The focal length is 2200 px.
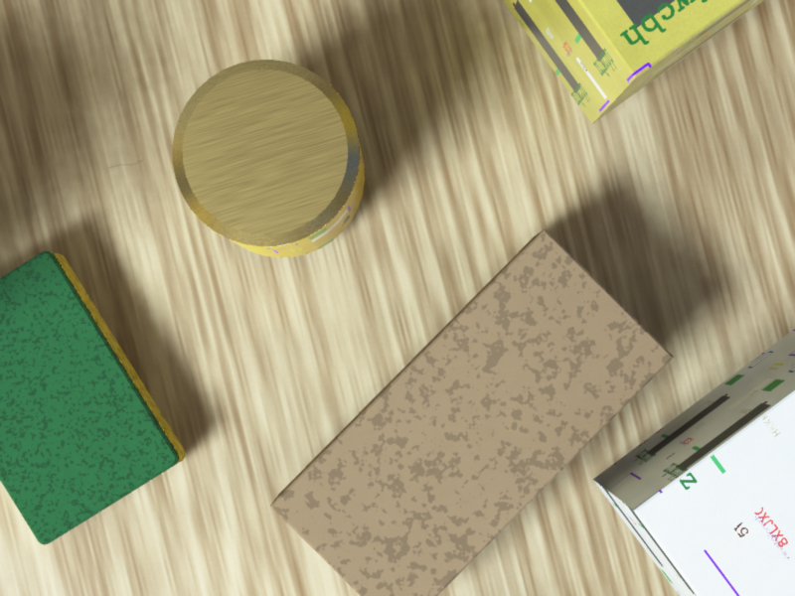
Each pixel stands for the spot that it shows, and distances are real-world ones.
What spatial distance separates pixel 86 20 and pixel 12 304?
4.84 inches

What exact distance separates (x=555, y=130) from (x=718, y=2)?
6.65 inches

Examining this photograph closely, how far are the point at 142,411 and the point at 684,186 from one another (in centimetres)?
23.6

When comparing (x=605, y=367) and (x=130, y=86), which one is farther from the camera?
(x=130, y=86)

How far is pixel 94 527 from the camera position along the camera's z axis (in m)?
0.888

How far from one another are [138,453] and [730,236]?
0.253m

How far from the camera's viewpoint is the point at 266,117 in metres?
0.769

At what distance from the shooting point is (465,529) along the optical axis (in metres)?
0.823

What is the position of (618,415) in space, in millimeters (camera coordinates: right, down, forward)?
(90, 48, 889)

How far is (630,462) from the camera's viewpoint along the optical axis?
0.855 metres

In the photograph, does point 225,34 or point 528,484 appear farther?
point 225,34

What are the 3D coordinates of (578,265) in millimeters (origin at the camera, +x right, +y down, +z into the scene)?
(68, -12, 825)

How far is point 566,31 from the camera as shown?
0.794 meters

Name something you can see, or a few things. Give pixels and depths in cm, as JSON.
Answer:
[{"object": "box", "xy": [472, 427], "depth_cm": 82.4}, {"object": "can", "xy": [269, 158], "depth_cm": 76.8}]

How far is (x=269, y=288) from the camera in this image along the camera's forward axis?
89.0 centimetres

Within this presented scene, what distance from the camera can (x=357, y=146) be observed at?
77.2 centimetres

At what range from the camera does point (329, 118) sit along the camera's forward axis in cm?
76.9
